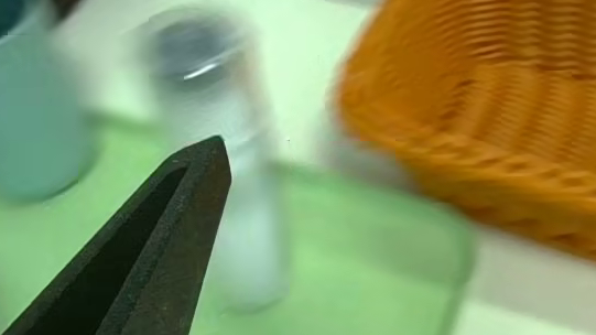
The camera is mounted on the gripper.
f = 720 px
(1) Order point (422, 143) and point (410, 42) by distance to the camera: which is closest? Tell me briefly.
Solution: Pretty sure it's point (422, 143).
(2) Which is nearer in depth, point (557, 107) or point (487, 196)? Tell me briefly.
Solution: It's point (487, 196).
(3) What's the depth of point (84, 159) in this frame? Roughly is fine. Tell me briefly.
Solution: The camera is 412 millimetres from point (84, 159).
